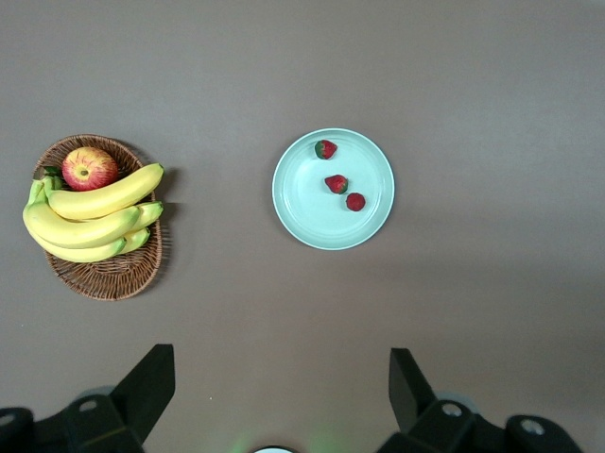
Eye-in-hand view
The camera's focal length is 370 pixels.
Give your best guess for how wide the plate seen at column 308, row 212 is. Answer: Around 19.9 cm across.
